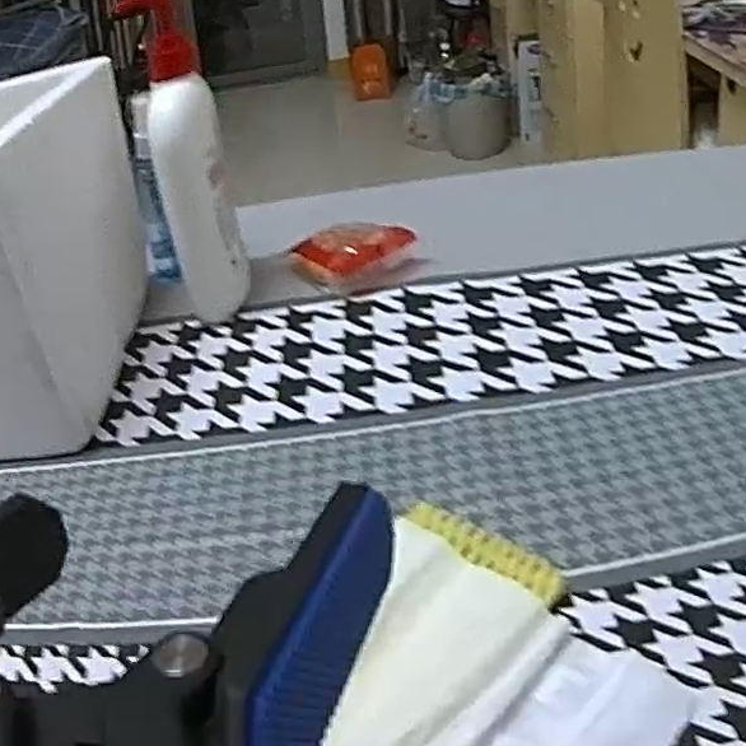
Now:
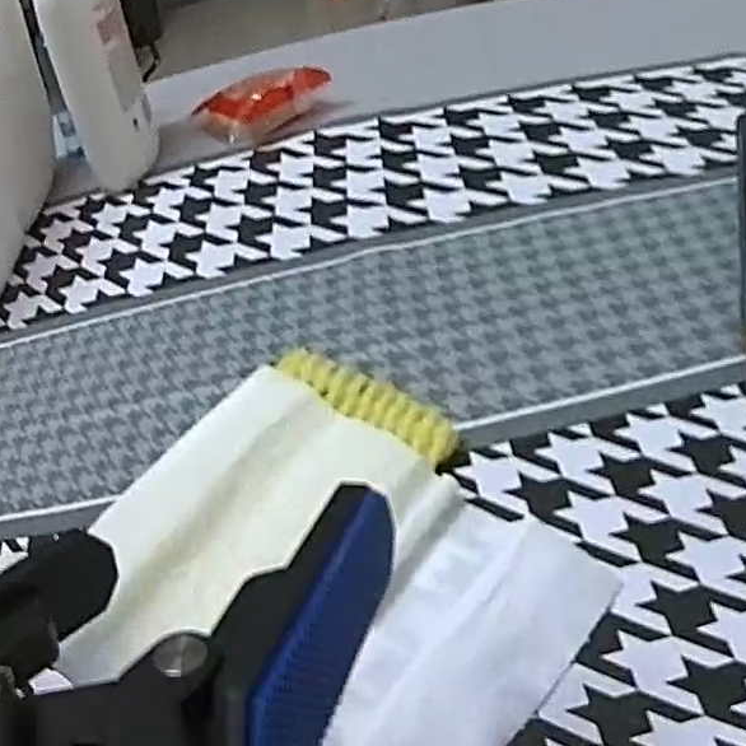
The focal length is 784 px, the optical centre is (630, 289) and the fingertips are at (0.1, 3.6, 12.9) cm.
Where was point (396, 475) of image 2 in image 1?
[522, 617]
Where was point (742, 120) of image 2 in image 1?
out of view
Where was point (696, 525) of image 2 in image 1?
out of view
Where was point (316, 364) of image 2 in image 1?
[442, 518]
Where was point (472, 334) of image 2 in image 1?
[566, 495]
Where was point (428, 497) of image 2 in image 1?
[546, 633]
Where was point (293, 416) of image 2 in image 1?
[430, 564]
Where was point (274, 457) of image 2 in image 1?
[416, 598]
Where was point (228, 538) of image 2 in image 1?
[384, 656]
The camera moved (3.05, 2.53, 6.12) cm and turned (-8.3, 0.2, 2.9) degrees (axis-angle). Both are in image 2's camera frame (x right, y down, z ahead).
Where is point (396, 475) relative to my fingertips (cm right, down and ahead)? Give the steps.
Same point in image 1: (522, 617)
Lens distortion: noticeable, but triangulation still works here
Corrected for the turn = (522, 617) rotated by (8.3, -0.2, -2.9) degrees = (538, 495)
Disparity in x = 538 - 396 = 142 px
Pixels from centre = 538 - 630 = -92 px
Depth = (focal length × move right - pixels from centre × move ahead) / disparity = (784 × 3.05 - (-92) × 6.12) / 142 = (2391.2 - (-563.04)) / 142 = 2954.24 / 142 = 20.8 cm
Right of the camera ≈ -6.5 cm
Down from the camera ≈ 5.2 cm
Offset = (right, down, depth) - fingertips = (-6.5, 5.2, 20.8) - (0.1, 3.6, 12.9) = (-6.6, 1.6, 7.9) cm
Between the fingers? no
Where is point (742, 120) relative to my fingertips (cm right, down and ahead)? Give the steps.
Same point in image 1: out of view, so can't triangulate
Depth ≈ 35.7 cm
Right of the camera ≈ 5.2 cm
Down from the camera ≈ -7.9 cm
Offset = (right, down, depth) - fingertips = (5.2, -7.9, 35.7) - (0.1, 3.6, 12.9) = (5.1, -11.5, 22.8) cm
Between the fingers? no
